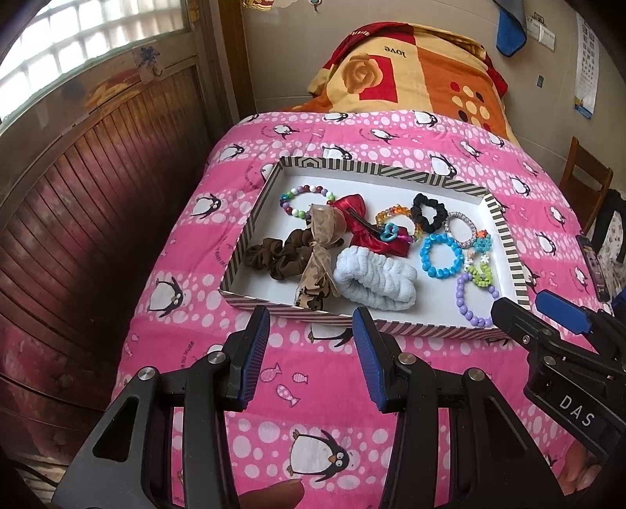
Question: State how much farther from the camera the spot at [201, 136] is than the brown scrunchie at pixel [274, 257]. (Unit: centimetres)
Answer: 28.0 cm

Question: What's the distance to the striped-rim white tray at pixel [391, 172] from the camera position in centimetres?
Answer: 31.8 cm

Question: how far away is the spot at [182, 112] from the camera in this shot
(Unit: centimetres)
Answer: 42.2 cm

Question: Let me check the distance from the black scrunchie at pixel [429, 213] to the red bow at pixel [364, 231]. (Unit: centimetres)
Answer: 11.1 cm

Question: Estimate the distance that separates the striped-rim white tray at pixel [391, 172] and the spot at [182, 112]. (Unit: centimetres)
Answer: 47.2 cm

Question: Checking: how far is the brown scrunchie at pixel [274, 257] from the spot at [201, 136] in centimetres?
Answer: 48.8 cm

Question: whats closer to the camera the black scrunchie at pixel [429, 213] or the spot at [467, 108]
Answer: the black scrunchie at pixel [429, 213]

